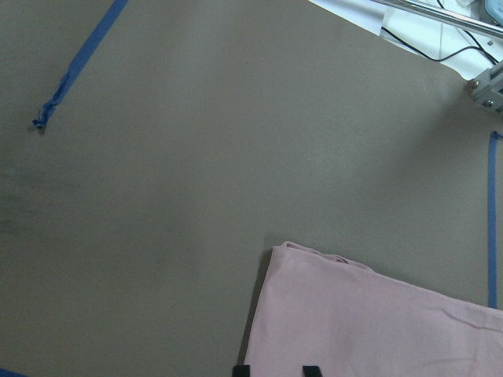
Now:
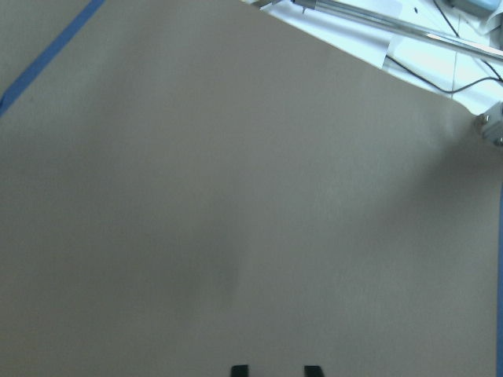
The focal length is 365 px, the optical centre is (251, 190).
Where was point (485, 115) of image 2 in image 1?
[475, 80]
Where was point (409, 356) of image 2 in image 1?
[422, 279]
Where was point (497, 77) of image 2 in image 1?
[477, 46]
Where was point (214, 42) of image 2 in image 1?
[242, 17]
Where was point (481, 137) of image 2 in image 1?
[472, 99]
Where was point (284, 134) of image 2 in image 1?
[309, 100]
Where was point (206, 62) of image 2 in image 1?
[237, 35]
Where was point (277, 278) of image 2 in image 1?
[315, 220]
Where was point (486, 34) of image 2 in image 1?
[468, 6]
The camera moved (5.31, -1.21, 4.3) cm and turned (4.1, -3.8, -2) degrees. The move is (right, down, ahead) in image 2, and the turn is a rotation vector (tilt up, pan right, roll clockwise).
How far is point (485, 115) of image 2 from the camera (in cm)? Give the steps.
In image 1: (475, 80)
Lens distortion: small
Corrected for the turn = (475, 80) rotated by (-4.1, 3.8, 2) degrees = (509, 112)
Shift in x = 509 - 485 = 24 px
Pixels from centre = 509 - 251 = 258 px
Depth = (focal length * move right - pixels from centre * move ahead) / shift = (365 * 5.31 - 258 * 4.3) / 24 = (1938.15 - 1109.4) / 24 = 828.75 / 24 = 34.5 cm
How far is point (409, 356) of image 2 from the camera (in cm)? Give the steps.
In image 1: (422, 279)
Lens distortion: small
Corrected for the turn = (422, 279) rotated by (-4.1, 3.8, 2) degrees = (453, 318)
Shift in x = 453 - 409 = 44 px
Pixels from centre = 453 - 251 = 202 px
Depth = (focal length * move right - pixels from centre * move ahead) / shift = (365 * 5.31 - 202 * 4.3) / 44 = (1938.15 - 868.6) / 44 = 1069.55 / 44 = 24.3 cm
